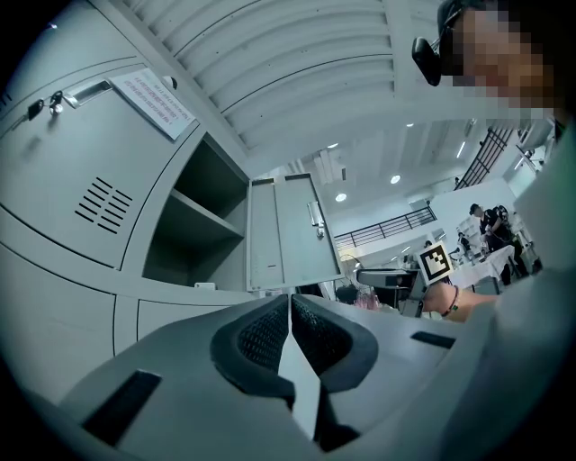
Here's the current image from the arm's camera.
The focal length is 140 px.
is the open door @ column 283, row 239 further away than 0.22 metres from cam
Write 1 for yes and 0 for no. 1
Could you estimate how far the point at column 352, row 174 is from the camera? Approx. 4.78 metres.
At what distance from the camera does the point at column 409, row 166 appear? Approx. 4.48 metres.
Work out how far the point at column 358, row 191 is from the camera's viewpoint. Approx. 5.62 metres.
